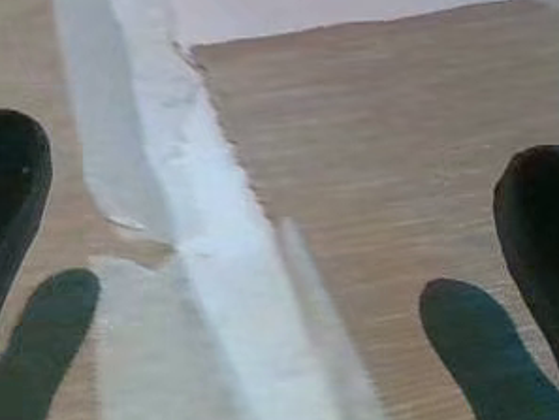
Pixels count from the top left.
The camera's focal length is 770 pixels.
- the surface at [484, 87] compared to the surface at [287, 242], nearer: the surface at [287, 242]
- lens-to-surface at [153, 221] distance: 171 mm
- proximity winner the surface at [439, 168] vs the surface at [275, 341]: the surface at [275, 341]
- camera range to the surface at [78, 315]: 147 mm
